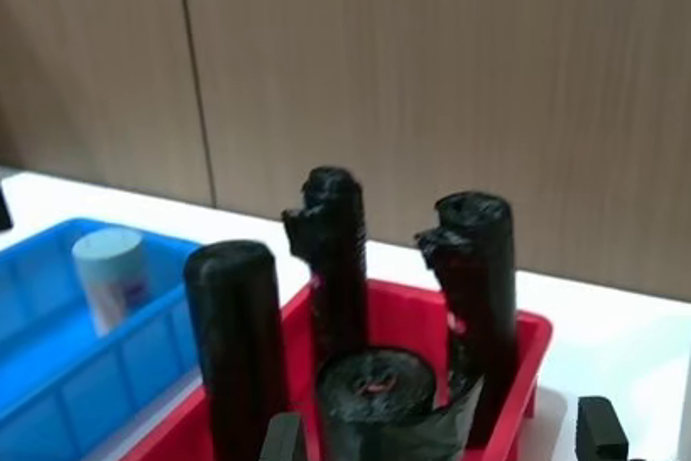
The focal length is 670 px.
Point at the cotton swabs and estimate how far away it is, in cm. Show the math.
Position in the image: (112, 279)
Edges: (84, 287), (146, 267)
Size in the image = √((146 − 84)² + (287 − 267)²) = 65 px
True size ≈ 4.6 cm
Distance = focal length × true size ÷ size in the image = 670 × 4.6 ÷ 65 = 47.4 cm
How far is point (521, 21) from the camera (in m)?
0.548
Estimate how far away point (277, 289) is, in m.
0.337
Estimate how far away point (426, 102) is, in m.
0.611
